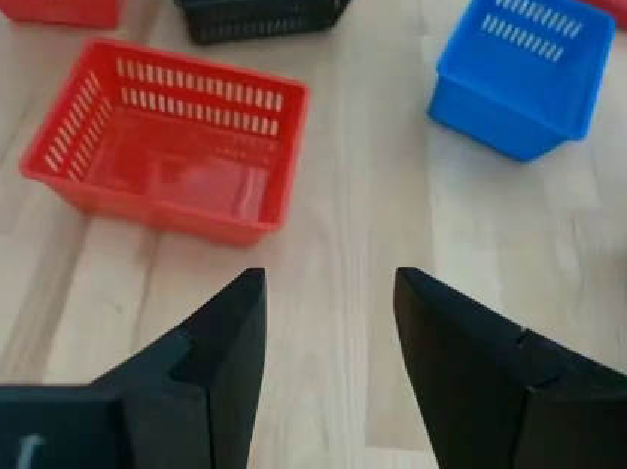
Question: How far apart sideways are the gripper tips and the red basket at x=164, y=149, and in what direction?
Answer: left: 97 mm

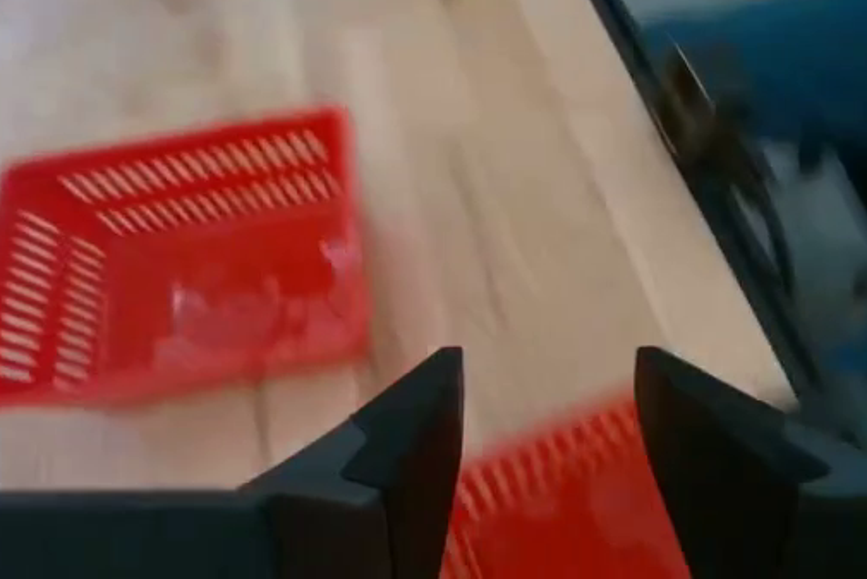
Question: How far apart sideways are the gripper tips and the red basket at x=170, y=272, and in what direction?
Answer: left: 177 mm

